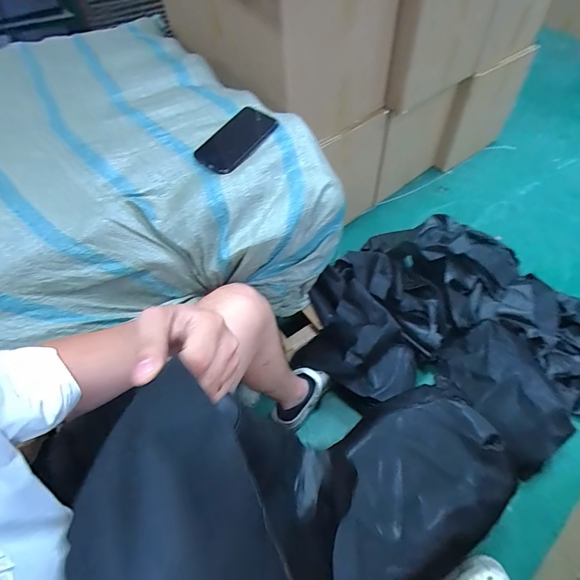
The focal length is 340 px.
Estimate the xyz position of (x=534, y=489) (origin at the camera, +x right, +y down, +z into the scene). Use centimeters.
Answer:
(55.7, 45.5, 78.5)

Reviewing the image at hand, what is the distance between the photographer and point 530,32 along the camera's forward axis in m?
1.30

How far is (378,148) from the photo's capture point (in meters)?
1.17

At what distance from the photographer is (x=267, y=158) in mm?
584

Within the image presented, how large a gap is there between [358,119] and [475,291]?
0.63 m

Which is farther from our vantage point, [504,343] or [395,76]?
[395,76]

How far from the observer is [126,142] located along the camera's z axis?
63.2 cm

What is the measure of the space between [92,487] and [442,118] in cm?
146.8

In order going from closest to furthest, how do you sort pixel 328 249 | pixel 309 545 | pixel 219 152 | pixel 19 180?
pixel 309 545
pixel 219 152
pixel 328 249
pixel 19 180

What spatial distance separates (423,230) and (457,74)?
580 millimetres

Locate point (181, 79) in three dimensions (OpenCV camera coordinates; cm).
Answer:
(-23.2, -45.1, 73.7)

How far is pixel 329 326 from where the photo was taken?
95.8cm

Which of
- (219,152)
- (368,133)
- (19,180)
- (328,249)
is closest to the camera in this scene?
(219,152)

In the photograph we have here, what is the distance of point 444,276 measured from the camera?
3.146ft

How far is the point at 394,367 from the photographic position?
90.9 centimetres

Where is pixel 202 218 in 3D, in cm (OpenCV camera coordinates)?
(-13.8, -11.3, 54.2)

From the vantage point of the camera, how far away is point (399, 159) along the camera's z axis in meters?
1.30

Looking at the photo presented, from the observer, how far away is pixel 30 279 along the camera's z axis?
0.54 meters

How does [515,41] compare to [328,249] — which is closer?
[328,249]

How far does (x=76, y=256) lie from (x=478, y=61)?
1.36m

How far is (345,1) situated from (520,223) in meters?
0.99

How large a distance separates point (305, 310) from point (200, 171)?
1.741 ft
